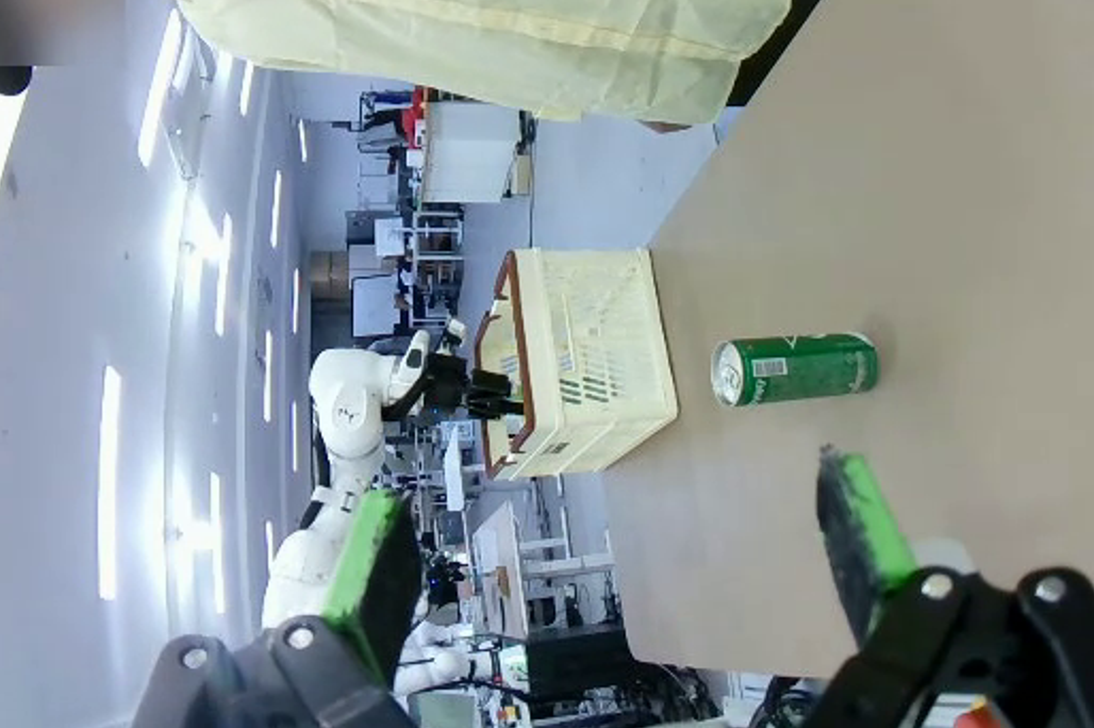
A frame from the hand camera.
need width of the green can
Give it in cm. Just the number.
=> 4.8
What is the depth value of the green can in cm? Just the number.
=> 56.8
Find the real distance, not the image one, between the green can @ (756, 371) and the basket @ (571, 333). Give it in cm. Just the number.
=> 46.0
